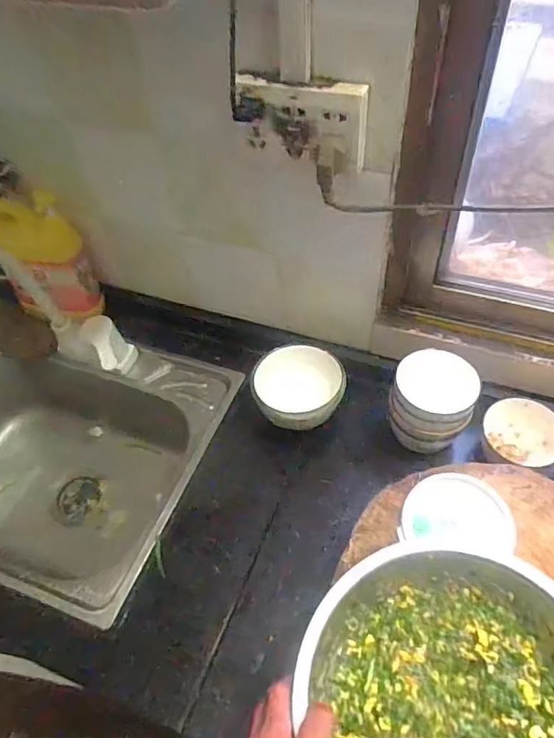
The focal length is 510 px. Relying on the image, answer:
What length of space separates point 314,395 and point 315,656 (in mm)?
357

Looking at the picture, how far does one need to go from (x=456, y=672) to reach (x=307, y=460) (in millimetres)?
314

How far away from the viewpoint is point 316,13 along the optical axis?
0.49 meters

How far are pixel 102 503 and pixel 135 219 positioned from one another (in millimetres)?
497

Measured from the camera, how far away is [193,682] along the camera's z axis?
1.853 ft

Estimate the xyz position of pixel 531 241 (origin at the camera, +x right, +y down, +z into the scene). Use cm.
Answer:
(44.5, -22.1, 87.6)

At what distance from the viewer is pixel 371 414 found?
0.74 metres

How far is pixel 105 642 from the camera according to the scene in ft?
1.97

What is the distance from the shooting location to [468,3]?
0.47 metres

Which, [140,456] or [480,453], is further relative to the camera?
[140,456]

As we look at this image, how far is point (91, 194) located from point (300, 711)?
0.77 metres

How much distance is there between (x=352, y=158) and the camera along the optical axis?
0.55 metres

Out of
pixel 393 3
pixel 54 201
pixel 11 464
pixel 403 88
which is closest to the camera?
pixel 393 3

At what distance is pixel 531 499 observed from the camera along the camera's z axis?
1.913 ft

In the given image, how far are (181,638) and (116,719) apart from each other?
101 mm

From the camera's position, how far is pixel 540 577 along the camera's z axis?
0.52m

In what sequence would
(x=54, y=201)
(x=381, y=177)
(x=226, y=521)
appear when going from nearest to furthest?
(x=381, y=177) → (x=226, y=521) → (x=54, y=201)

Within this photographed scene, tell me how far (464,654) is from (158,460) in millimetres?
737

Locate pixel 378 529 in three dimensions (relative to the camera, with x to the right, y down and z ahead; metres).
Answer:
(0.117, 0.186, 0.576)

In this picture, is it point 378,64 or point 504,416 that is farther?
point 504,416

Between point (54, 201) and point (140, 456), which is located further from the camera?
point (140, 456)

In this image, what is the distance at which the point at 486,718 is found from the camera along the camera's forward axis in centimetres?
43.3

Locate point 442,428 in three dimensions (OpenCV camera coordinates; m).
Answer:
(0.226, 0.082, 0.681)
